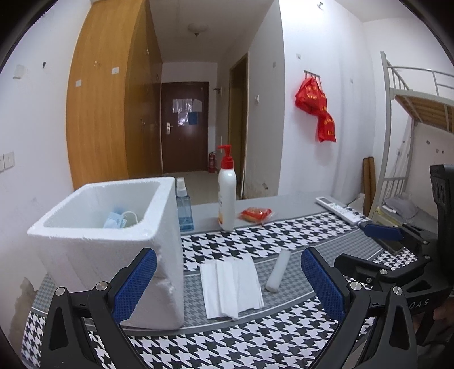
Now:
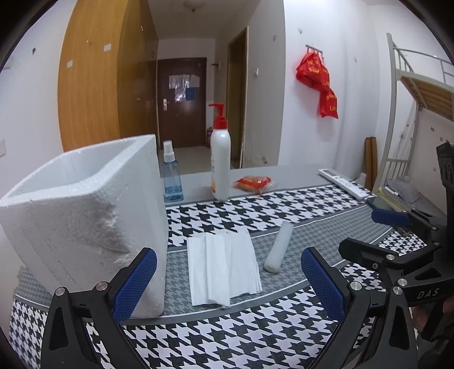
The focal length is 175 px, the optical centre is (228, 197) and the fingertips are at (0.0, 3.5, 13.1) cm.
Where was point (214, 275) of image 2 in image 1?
[224, 294]
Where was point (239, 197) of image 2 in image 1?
[244, 228]
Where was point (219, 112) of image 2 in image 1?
[226, 153]
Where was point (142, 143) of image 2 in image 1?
[168, 189]
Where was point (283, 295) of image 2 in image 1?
[281, 309]
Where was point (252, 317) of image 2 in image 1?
[256, 327]
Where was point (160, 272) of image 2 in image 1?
[180, 292]
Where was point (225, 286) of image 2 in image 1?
[234, 303]
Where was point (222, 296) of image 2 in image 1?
[232, 310]
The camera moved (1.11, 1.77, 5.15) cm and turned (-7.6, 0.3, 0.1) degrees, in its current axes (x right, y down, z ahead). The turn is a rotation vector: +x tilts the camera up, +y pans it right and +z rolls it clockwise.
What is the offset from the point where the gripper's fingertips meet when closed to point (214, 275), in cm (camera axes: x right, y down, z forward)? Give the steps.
Same point in image 1: (224, 294)
Lens distortion: too large to triangulate
Estimated depth ≈ 20.3 cm
Right of the camera ≈ -1.8 cm
Down from the camera ≈ 9.8 cm
Offset = (right, down, depth) − fingertips = (-1.8, 9.8, 20.3) − (0.0, 3.5, 13.1) = (-1.8, 6.3, 7.2) cm
Would the fingertips close on that exact spot? no
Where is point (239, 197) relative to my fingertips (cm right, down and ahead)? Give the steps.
Same point in image 1: (244, 228)
Lens distortion: small
With the camera's turn undone = (244, 228) rotated by (7.6, -0.3, -0.1) degrees = (243, 204)
Shift in y = 204 − 197 = 7 px, too small to triangulate
Estimated depth ≈ 38.6 cm
Right of the camera = (x − centre x) × depth ÷ focal length = (239 − 228) × 38.6 ÷ 175 = 2.4 cm
Down from the camera = (y − centre y) × depth ÷ focal length = (197 − 197) × 38.6 ÷ 175 = 0.0 cm
Offset = (right, down, depth) − fingertips = (2.4, 0.0, 38.6) − (0.0, 3.5, 13.1) = (2.4, -3.5, 25.5) cm
Would the fingertips close on that exact spot? no
